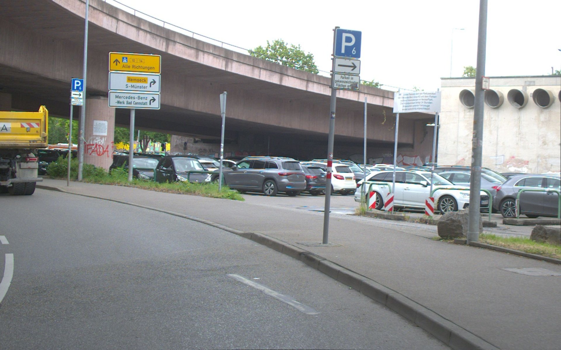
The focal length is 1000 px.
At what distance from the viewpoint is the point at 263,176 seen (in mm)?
43487

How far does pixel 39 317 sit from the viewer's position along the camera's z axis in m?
9.43

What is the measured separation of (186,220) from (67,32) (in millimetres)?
29334

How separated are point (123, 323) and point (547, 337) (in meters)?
3.75

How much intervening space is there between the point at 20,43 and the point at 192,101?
16.4 meters

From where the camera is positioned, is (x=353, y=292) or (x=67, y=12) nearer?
(x=353, y=292)

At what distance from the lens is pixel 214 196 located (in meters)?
29.6

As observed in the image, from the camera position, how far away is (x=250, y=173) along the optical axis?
43.9 metres

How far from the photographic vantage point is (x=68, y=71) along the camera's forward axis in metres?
51.3

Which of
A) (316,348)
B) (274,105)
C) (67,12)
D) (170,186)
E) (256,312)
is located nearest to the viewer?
(316,348)

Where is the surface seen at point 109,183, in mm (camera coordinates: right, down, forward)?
(-6486, 453, 38354)

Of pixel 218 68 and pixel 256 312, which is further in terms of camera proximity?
pixel 218 68

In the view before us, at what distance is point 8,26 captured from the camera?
4599 cm

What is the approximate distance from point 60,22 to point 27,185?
18.4 m

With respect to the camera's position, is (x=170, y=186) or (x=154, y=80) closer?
(x=170, y=186)

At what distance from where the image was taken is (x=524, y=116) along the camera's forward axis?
186 feet

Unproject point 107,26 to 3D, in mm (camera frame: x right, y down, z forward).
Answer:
(-7991, -6705, 46637)

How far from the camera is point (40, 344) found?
8168 millimetres

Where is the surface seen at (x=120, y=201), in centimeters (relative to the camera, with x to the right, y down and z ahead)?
(-440, 83, 2788)

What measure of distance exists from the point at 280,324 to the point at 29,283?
4111mm

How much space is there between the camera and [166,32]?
52179mm

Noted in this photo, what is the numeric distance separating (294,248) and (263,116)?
53.7m

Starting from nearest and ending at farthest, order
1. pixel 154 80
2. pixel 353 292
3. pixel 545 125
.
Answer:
pixel 353 292 < pixel 154 80 < pixel 545 125
